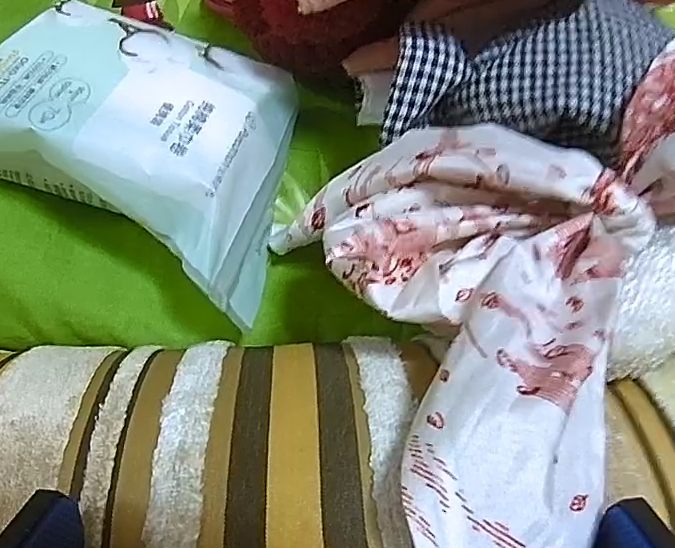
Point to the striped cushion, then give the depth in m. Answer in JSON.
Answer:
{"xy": [250, 528], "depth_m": 0.104}

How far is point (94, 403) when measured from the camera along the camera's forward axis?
132mm

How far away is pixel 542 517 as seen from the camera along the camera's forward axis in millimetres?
99

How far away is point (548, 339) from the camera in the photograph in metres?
0.129

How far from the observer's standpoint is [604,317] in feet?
0.437

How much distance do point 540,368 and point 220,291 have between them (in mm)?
93

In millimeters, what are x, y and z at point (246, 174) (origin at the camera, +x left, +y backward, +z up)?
(29, -194, 32)

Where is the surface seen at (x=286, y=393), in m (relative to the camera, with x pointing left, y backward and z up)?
(0.011, -0.130, -0.026)

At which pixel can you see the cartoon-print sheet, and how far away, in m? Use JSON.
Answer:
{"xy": [31, 249], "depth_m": 0.186}

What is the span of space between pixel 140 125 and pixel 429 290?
0.099 meters

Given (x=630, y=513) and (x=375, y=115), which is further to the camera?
(x=375, y=115)

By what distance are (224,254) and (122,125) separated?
5.0cm

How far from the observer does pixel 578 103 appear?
167 mm

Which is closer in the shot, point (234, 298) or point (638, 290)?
point (638, 290)

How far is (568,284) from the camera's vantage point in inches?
5.47

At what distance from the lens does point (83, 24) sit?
0.192 meters

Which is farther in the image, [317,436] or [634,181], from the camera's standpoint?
[634,181]

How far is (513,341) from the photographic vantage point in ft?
0.409

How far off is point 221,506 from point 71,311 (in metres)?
0.106
